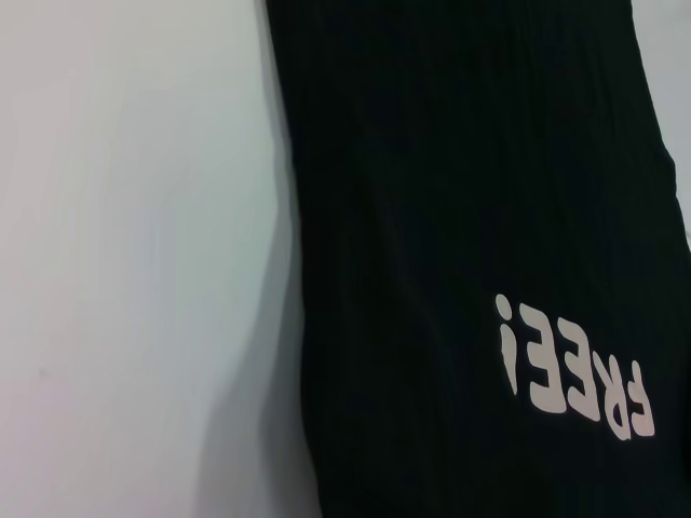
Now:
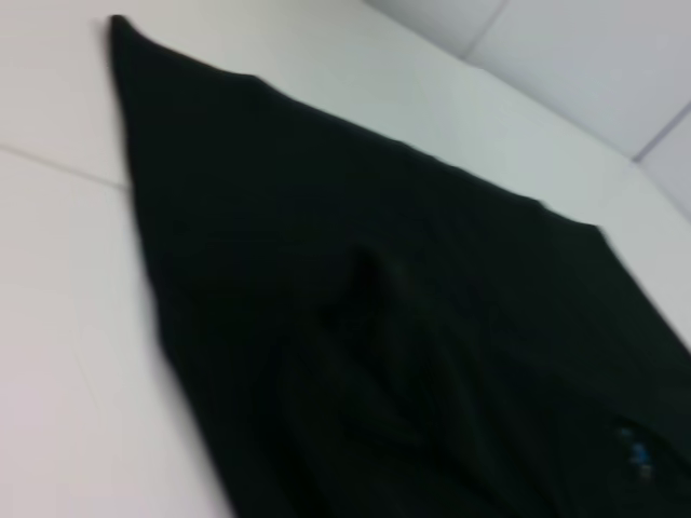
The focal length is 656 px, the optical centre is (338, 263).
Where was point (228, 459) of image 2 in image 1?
[298, 108]
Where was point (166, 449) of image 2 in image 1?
[249, 79]
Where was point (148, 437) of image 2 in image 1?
[236, 62]
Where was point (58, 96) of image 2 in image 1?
out of view
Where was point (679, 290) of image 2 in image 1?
[688, 136]
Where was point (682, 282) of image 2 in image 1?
out of view
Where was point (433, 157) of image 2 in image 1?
out of view
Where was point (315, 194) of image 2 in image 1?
out of view
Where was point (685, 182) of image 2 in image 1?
out of view
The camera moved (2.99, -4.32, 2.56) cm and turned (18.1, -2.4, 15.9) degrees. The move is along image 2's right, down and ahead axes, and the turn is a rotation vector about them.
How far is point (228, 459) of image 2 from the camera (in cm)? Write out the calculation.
Match in image 1: (298, 108)
Lens distortion: small
Corrected for the turn = (298, 108) rotated by (-18.1, 2.4, -15.9) degrees = (314, 328)
Disparity in y = 328 - 459 = -131 px
Pixels from centre = 328 - 263 = 65 px
Depth = (focal length * move down - pixels from centre * move ahead) / disparity = (656 * (-4.32) - 65 * 2.56) / (-131) = (-2833.92 - 166.4) / (-131) = -3000.32 / (-131) = 22.9 cm
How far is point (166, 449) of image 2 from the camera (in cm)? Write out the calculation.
Match in image 1: (249, 79)
Lens distortion: small
Corrected for the turn = (249, 79) rotated by (-18.1, 2.4, -15.9) degrees = (262, 315)
Disparity in y = 315 - 449 = -134 px
Pixels from centre = 315 - 263 = 52 px
Depth = (focal length * move down - pixels from centre * move ahead) / disparity = (656 * (-4.32) - 52 * 2.56) / (-134) = (-2833.92 - 133.12) / (-134) = -2967.04 / (-134) = 22.1 cm
